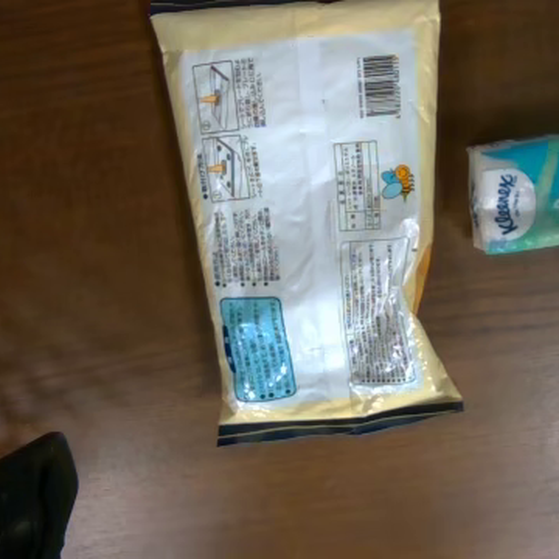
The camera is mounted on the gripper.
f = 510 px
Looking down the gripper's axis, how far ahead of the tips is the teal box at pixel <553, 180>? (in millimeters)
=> 163 mm
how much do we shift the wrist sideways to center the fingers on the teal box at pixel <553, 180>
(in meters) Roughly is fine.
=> 0.11 m right
